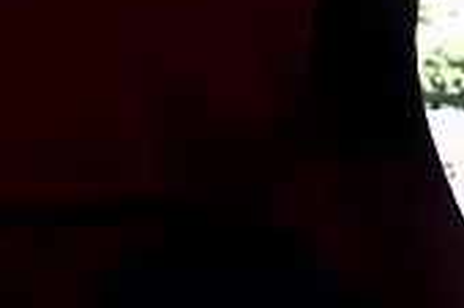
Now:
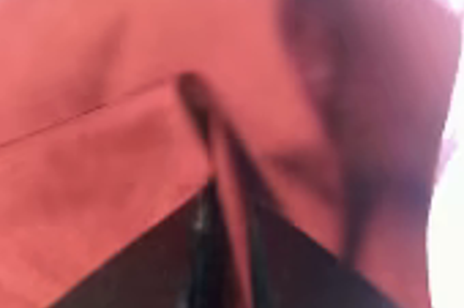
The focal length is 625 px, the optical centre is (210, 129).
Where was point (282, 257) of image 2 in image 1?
on the gripper
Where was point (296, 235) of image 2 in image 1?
on the gripper
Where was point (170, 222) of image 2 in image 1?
on the gripper
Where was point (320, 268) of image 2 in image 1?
on the gripper
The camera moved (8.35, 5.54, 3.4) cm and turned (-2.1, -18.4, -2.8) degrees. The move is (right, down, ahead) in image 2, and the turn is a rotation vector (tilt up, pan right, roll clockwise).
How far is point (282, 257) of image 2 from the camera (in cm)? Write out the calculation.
Same point in image 1: it moves with the camera, so can't triangulate
Depth by eye: about 12.6 cm
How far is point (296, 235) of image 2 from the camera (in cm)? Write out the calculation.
Same point in image 1: it moves with the camera, so can't triangulate
Depth by eye: about 13.6 cm
